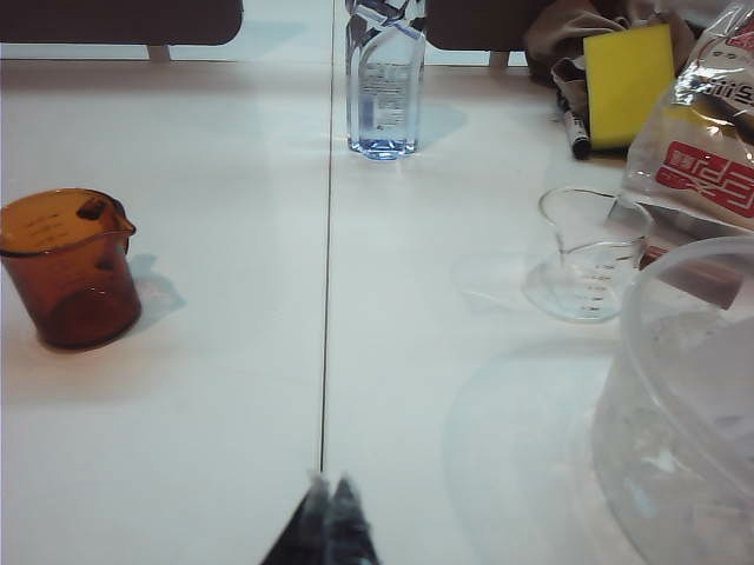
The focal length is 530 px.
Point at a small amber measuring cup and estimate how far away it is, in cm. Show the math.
Location: (92, 311)
Edges: (63, 188), (75, 347)
Size in pixels = sqrt((75 - 63)^2 + (347 - 188)^2) = 159 px
Physical size ≈ 8.1 cm
Distance = focal length * physical size / size in pixels = 530 * 8.1 / 159 = 27.0 cm
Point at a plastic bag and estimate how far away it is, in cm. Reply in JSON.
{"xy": [689, 164], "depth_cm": 34.1}
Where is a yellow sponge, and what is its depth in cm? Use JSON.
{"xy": [629, 64], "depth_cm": 46.0}
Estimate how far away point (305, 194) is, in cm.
40.0
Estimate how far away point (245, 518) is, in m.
0.204
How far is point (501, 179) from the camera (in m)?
0.431
